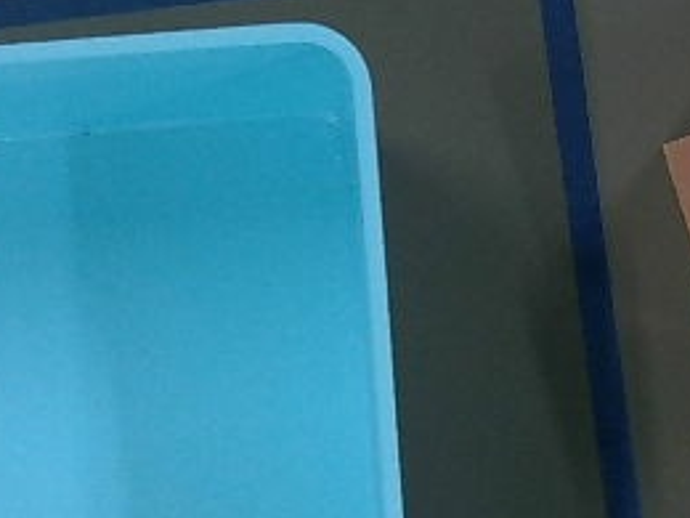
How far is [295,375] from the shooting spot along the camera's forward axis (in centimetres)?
37.2

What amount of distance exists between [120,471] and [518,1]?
18.4 cm

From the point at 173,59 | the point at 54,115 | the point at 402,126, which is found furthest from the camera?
the point at 402,126

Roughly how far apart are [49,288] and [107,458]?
5.4 cm

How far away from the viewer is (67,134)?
14.64 inches

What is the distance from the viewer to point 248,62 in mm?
288

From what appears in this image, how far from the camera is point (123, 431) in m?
0.375

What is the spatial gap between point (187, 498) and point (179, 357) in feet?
0.137

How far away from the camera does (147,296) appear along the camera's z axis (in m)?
0.373

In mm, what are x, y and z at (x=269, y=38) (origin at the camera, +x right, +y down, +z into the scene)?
(-17, -48, 268)

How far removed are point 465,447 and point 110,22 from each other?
167mm

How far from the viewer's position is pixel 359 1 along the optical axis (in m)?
0.367

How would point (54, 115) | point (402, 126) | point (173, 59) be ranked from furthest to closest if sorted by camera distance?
point (402, 126), point (54, 115), point (173, 59)

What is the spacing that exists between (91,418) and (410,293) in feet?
0.335

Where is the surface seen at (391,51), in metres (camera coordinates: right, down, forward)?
(0.014, -0.062, 0.367)

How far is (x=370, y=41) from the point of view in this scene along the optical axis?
0.368 metres

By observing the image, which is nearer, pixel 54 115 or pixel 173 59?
pixel 173 59

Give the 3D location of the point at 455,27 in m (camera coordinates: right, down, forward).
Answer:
(0.033, -0.070, 0.366)

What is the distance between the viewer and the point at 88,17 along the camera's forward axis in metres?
0.373

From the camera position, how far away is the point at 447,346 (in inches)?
14.59

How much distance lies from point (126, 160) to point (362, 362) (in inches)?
3.67

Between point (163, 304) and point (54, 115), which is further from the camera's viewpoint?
point (163, 304)
